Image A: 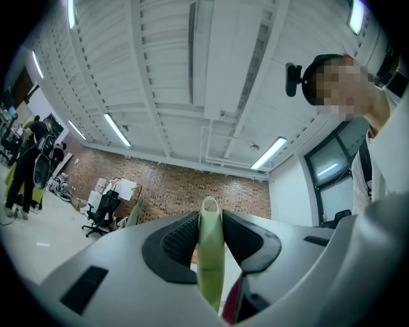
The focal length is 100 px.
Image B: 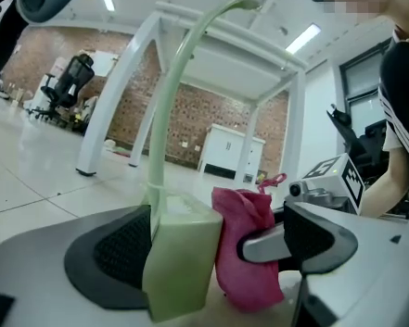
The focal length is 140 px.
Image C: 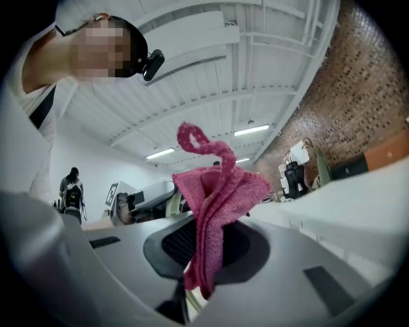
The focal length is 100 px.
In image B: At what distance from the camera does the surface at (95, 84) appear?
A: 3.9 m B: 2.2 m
B
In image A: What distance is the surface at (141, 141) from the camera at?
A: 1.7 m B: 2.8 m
B
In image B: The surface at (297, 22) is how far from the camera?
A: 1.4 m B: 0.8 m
A
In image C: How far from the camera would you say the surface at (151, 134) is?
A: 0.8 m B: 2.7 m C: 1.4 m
B
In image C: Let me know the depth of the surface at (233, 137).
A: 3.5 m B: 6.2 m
A
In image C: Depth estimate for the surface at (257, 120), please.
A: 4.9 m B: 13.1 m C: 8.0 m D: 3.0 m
D
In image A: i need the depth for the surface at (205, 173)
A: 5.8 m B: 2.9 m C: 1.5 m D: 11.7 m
B
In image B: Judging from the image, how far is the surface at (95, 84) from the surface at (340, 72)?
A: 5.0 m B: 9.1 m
A
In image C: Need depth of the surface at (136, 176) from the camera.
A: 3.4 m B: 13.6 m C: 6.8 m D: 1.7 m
A
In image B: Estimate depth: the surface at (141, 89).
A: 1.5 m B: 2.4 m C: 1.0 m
B
